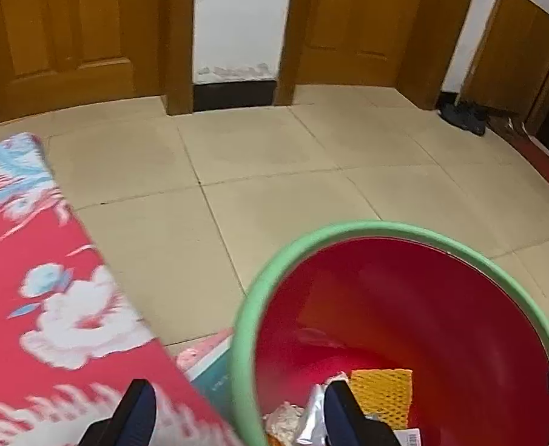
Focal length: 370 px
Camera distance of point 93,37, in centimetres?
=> 126.1 cm
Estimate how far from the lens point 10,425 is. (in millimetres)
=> 120 mm
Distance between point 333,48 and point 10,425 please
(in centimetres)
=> 192.3 cm
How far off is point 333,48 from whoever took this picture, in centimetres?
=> 172.4 cm
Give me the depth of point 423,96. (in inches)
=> 73.1 in
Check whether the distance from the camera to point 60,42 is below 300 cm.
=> Yep
